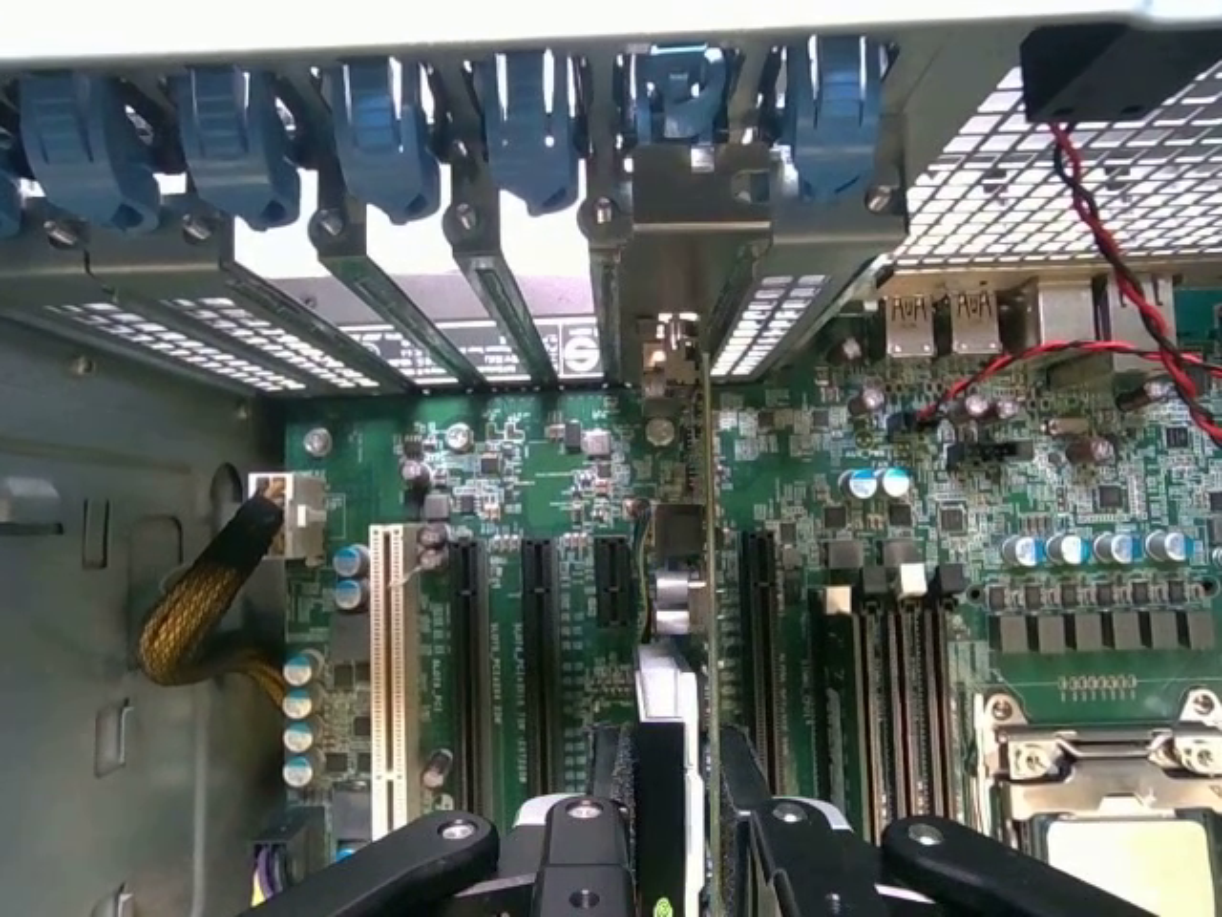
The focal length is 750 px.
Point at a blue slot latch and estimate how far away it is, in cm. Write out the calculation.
Position in the image: (527, 113)
Edge pixels: (487, 137), (569, 129)
Apparent size = sqrt((569 - 487)^2 + (137 - 129)^2) = 82 px
Physical size: about 1.1 cm
Depth = focal length * physical size / apparent size = 750 * 1.1 / 82 = 10.1 cm
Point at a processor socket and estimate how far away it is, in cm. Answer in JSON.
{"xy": [1108, 822], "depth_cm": 20.1}
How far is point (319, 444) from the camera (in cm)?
22.0
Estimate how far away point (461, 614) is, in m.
0.214
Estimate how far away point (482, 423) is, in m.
0.221
